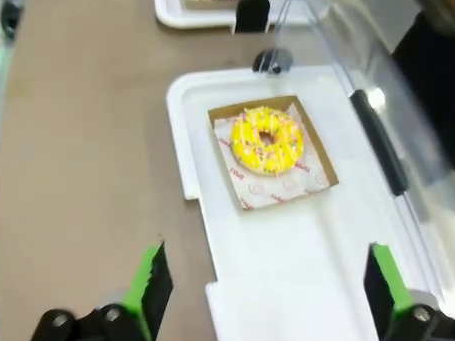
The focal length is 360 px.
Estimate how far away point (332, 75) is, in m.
0.55
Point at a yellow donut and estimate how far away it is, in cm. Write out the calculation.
Position in the image: (266, 139)
Edge pixels: (231, 141), (302, 141)
Span in the image = 302 - 231 = 71 px
Real span ≈ 9.1 cm
Distance from the camera = focal length × real span / span in the image = 360 × 9.1 / 71 = 46.1 cm
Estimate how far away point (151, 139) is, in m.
0.46
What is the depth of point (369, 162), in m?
0.50
